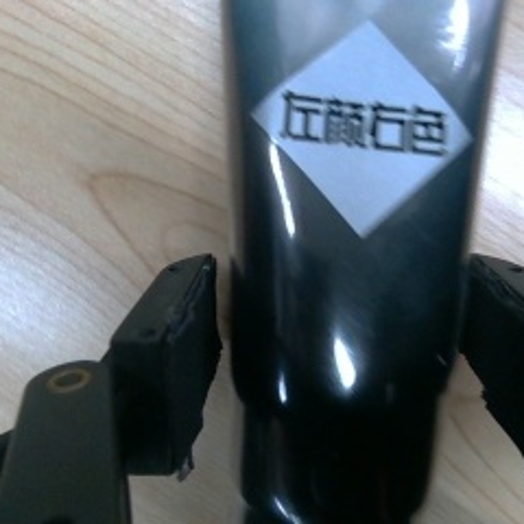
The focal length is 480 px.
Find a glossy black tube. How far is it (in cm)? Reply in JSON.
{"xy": [361, 75], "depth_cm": 6.9}
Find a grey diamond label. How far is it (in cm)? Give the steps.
Location: (359, 118)
Endpoints: (310, 66), (418, 186)
Apparent size = √((418 − 310)² + (186 − 66)²) = 161 px
Real size ≈ 2.4 cm
Distance from the camera = focal length × real size ÷ apparent size = 480 × 2.4 ÷ 161 = 7.2 cm
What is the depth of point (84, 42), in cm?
10.2
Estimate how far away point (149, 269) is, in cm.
11.0
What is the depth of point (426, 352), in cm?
7.7
